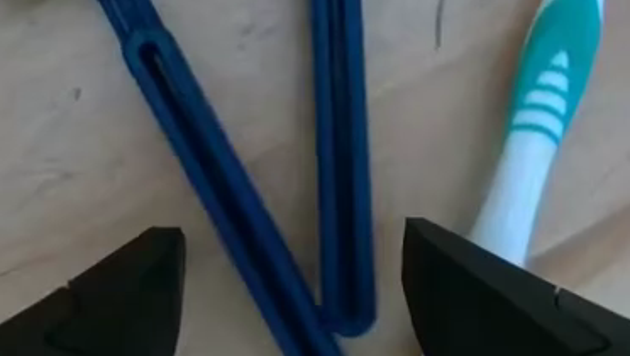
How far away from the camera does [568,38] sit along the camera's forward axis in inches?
4.68

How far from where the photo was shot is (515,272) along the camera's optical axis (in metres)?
0.087

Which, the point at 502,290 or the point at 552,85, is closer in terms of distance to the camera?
the point at 502,290

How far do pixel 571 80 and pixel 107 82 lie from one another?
95mm

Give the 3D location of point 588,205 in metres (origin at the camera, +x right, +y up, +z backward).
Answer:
(0.060, -0.006, -0.132)

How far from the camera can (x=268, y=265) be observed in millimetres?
108

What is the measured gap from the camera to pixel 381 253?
122 mm

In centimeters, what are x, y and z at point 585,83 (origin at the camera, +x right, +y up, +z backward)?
(5.6, 2.0, -12.2)

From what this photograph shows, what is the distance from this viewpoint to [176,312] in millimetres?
96

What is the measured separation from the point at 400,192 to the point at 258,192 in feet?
0.102

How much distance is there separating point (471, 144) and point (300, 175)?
0.127 ft

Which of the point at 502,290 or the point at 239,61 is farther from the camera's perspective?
the point at 239,61

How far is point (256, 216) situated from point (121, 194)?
29 mm

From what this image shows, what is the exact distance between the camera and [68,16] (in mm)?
103

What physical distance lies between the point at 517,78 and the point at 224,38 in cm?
6.3

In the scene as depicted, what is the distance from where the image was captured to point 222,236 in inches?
4.17

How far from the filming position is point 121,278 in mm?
75

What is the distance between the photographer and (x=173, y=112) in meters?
0.102

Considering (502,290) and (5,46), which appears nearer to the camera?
(502,290)

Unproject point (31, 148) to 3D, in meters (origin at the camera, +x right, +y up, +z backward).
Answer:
(-0.057, 0.006, -0.104)
